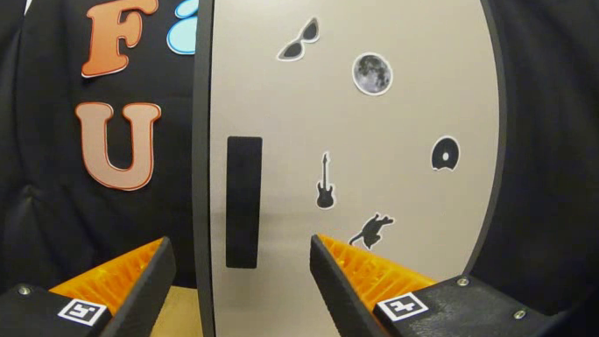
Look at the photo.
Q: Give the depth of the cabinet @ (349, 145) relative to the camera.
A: 0.277 m
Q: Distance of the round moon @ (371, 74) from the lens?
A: 0.266 m
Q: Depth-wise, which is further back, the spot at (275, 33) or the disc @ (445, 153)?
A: the disc @ (445, 153)
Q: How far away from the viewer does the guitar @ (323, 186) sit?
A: 0.282 m
